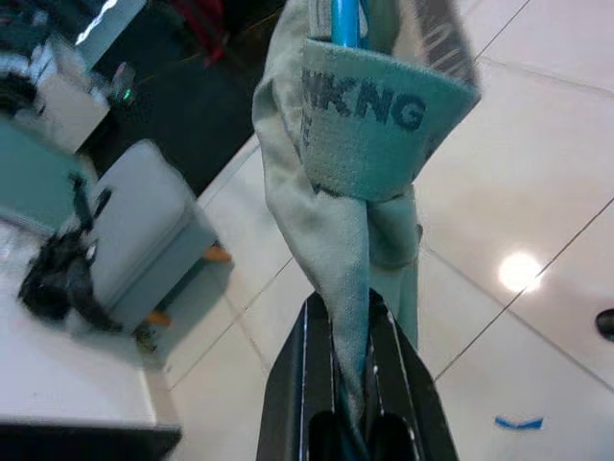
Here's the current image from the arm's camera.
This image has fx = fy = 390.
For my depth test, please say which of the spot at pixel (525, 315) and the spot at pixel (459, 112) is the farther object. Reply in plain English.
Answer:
Looks like the spot at pixel (525, 315).
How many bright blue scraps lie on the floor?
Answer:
One.
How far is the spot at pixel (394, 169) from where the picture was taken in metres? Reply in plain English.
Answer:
The depth is 0.09 m.
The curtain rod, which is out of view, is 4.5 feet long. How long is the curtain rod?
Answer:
The curtain rod is 4.5 feet long.
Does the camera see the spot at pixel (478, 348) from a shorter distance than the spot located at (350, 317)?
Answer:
No
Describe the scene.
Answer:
A pale green garment with dark lettering on its band hangs in front of the camera, above a shiny white tiled floor. On the left is a light-coloured padded seat with wooden feet and a black item on it. The background is blurry, with a dark area near the top left.
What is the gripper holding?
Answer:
It is holding a pale green piece of fabric between its black fingers.
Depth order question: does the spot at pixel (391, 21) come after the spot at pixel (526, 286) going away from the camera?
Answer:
No
